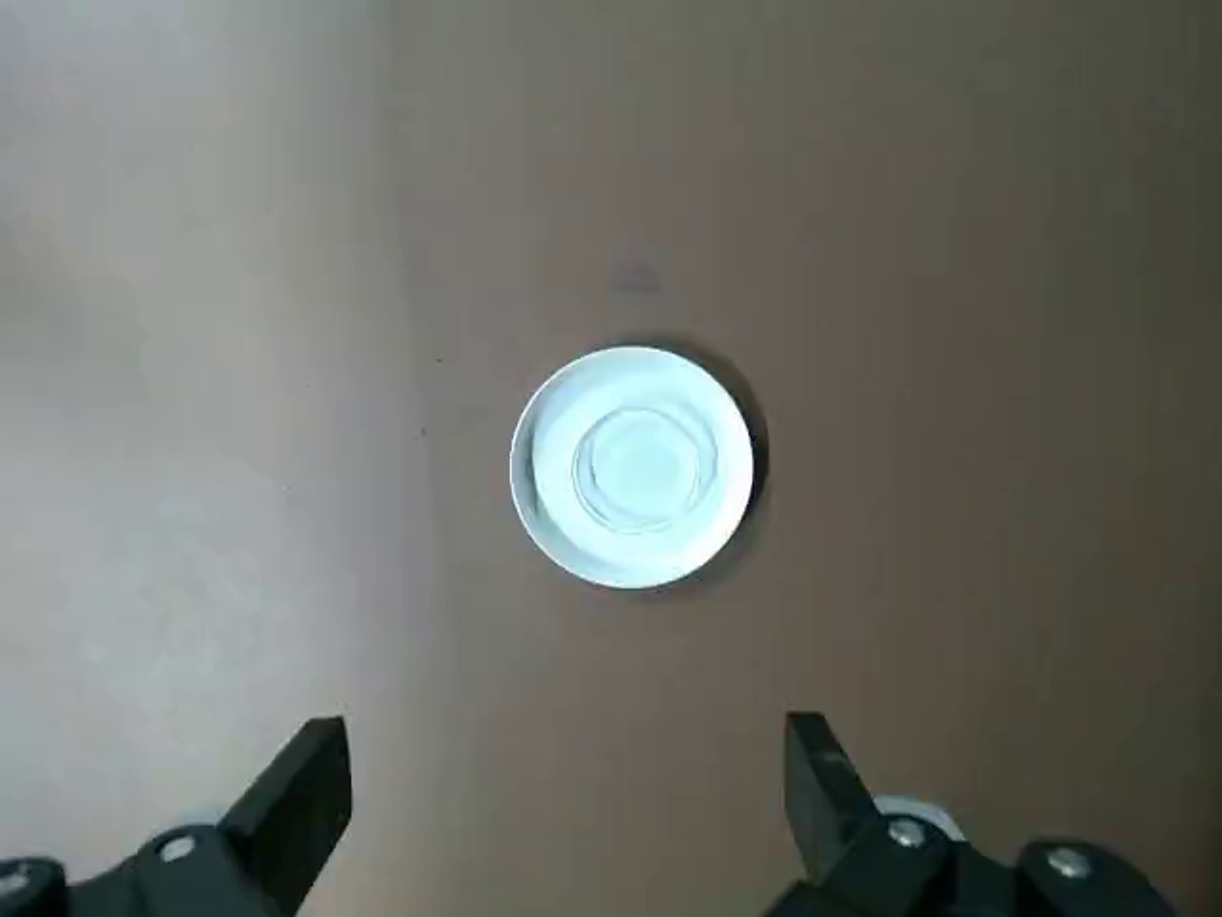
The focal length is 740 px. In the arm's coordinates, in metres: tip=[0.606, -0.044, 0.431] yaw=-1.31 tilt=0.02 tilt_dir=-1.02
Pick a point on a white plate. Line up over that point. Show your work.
White plate: at (631, 453)
Going straight down, the gripper lands at: (596, 471)
Offset right in the picture ≈ 0.026 m
Offset up in the picture ≈ 0.014 m
Picture right, in the arm's axes = (cos(yaw), sin(yaw)) = (cos(-1.31), sin(-1.31)) = (0.258, -0.966)
Picture up, in the arm's axes = (-sin(yaw), cos(yaw)) = (0.966, 0.258)
Move = offset right * picture right + offset up * picture up = 0.026 * (0.258, -0.966) + 0.014 * (0.966, 0.258) = (0.020, -0.022) m
Target = tip + move = (0.606, -0.044) + (0.020, -0.022) = (0.626, -0.066) m
Length of the move = sqrt(0.020^2 + (-0.022)^2) = 0.030 m
Lined up before the move (within 0.02 m)? 0.030 >= 0.02, so no
